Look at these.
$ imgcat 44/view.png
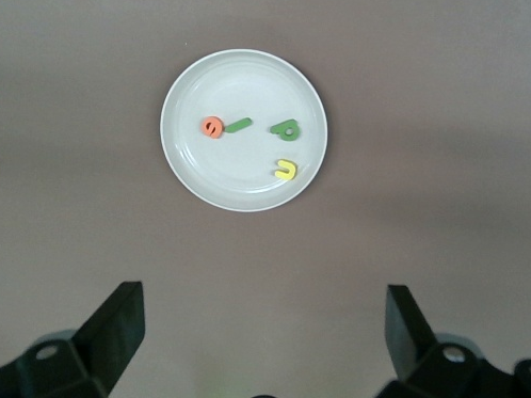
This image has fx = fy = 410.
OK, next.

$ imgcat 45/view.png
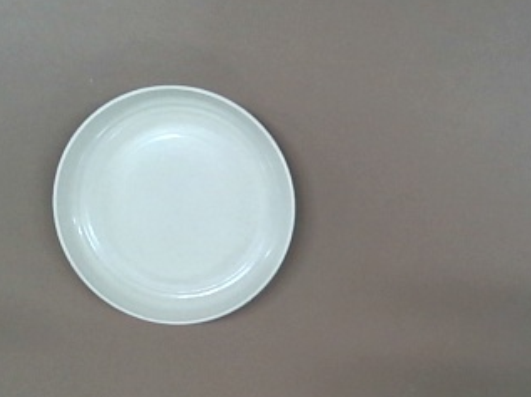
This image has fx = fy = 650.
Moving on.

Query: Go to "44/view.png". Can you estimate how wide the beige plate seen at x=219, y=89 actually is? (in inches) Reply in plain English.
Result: Edge to edge, the beige plate seen at x=219, y=89 spans 7.9 in.
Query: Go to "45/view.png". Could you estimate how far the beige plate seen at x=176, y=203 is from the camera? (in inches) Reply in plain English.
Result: The camera is separated from the beige plate seen at x=176, y=203 by 21.8 in.
